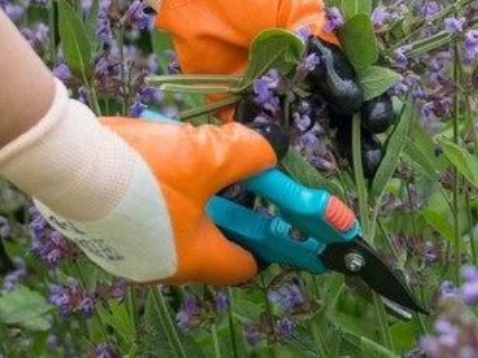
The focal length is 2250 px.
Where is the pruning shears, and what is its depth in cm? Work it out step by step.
Location: (308, 234)
Edges: (143, 117), (429, 312)
Size in pixels = sqrt((429 - 143)**2 + (312 - 117)**2) = 346 px
True size ~ 19.6 cm
Distance = focal length * true size / size in pixels = 2250 * 19.6 / 346 = 127.5 cm
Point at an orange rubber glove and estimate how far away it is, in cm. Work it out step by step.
Location: (137, 189)
Edges: (0, 149), (255, 261)
Size in pixels = sqrt((255 - 0)**2 + (261 - 149)**2) = 279 px
True size ~ 15.3 cm
Distance = focal length * true size / size in pixels = 2250 * 15.3 / 279 = 123.4 cm
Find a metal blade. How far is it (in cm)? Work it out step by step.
Location: (373, 275)
Edges: (329, 244), (429, 313)
Size in pixels = sqrt((429 - 329)**2 + (313 - 244)**2) = 121 px
True size ~ 6.9 cm
Distance = focal length * true size / size in pixels = 2250 * 6.9 / 121 = 128.3 cm
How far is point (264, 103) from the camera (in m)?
1.273
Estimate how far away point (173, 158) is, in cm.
124.2
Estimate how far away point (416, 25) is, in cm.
133.8
